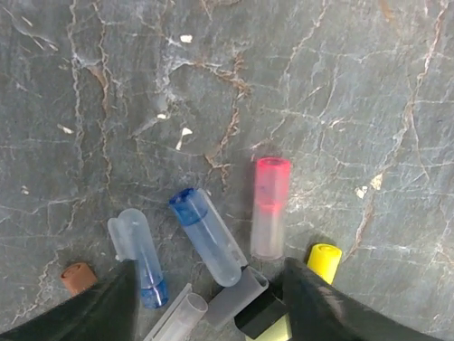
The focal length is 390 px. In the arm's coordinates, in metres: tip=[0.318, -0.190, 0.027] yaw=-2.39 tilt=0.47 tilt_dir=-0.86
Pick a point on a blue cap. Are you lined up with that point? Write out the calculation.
Blue cap: at (186, 203)
Going straight down, the gripper lands at: (210, 255)
Gap right in the picture ~ -0.009 m
Gap up in the picture ~ 0.023 m
Picture right, in the arm's axes = (cos(yaw), sin(yaw)) = (cos(-2.39), sin(-2.39)) = (-0.731, -0.683)
Picture up, in the arm's axes = (-sin(yaw), cos(yaw)) = (0.683, -0.731)
Move = gap right * picture right + gap up * picture up = -0.009 * (-0.731, -0.683) + 0.023 * (0.683, -0.731) = (0.022, -0.011) m
Target = tip + move = (0.318, -0.190) + (0.022, -0.011) = (0.340, -0.201) m
Distance to move = sqrt(0.022**2 + (-0.011)**2) = 0.025 m
Lined up (within 0.02 m)? 0.025 >= 0.02, so no
